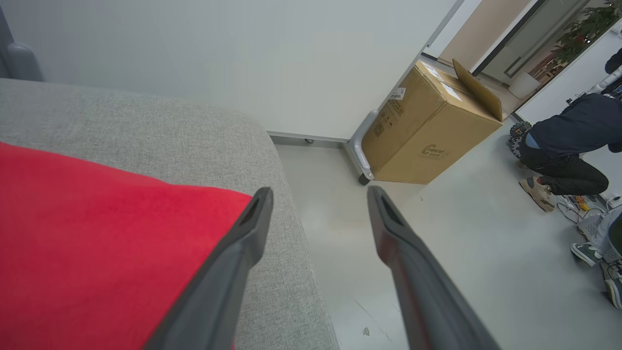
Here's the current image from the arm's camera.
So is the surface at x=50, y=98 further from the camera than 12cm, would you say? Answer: Yes
